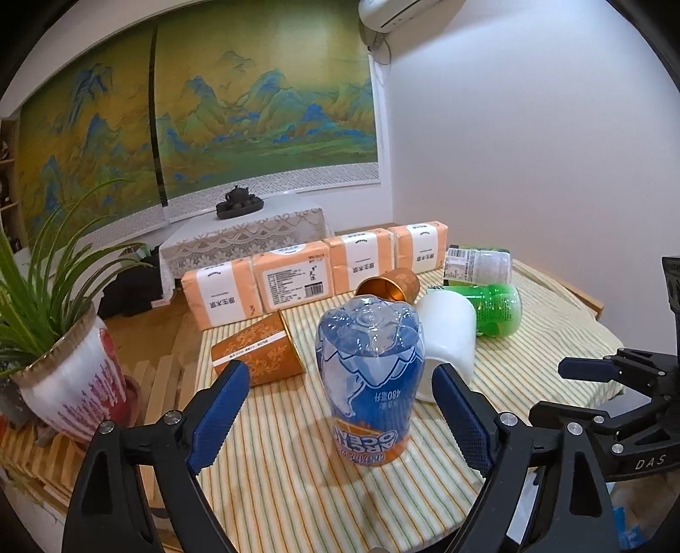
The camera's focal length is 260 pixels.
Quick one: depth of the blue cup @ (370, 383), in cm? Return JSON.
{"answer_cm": 12.6}
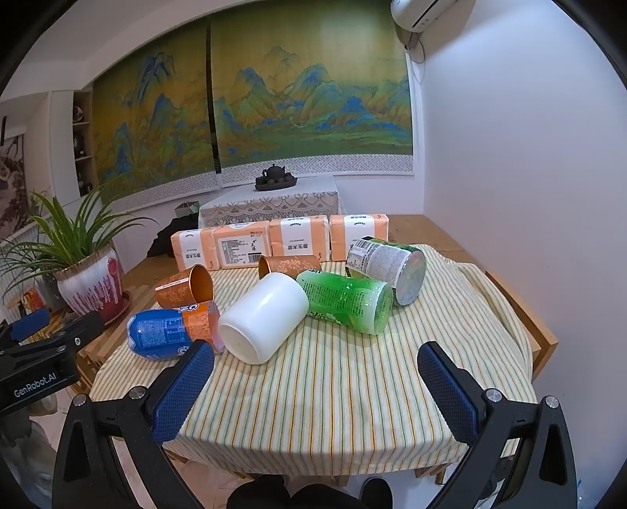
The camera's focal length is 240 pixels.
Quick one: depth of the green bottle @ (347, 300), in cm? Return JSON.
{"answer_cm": 27.4}
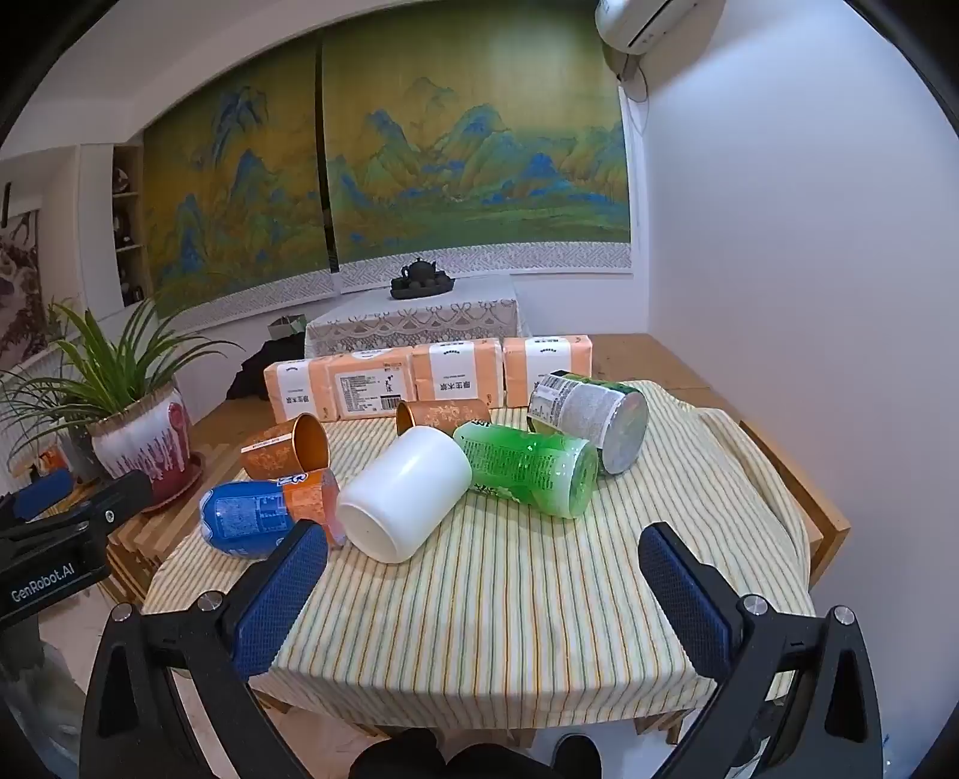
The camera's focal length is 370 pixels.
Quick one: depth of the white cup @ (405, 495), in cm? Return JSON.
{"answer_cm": 24.8}
